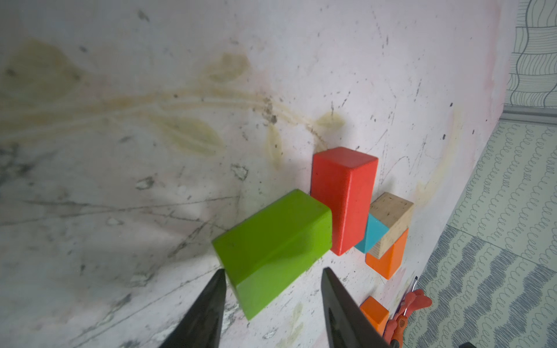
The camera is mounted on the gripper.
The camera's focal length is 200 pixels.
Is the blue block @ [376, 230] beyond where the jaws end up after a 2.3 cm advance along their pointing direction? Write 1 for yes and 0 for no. 1
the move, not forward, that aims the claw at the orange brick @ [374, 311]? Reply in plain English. I'd say 14.6 cm to the right and 21.5 cm down.
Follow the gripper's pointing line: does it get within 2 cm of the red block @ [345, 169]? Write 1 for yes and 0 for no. 0
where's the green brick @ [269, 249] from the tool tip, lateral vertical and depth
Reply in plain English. Go 0.3 cm to the left, 1.5 cm up and 0.5 cm forward.
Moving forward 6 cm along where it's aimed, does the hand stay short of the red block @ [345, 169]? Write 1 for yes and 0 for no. 0
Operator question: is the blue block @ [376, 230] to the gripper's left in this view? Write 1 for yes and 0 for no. 0
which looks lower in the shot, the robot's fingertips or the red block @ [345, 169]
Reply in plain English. In the shot, the robot's fingertips appear lower than the red block @ [345, 169].
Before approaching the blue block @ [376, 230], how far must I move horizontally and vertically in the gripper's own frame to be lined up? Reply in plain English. The alignment correction needed for the blue block @ [376, 230] in the gripper frame is 8.0 cm to the right and 2.2 cm down.
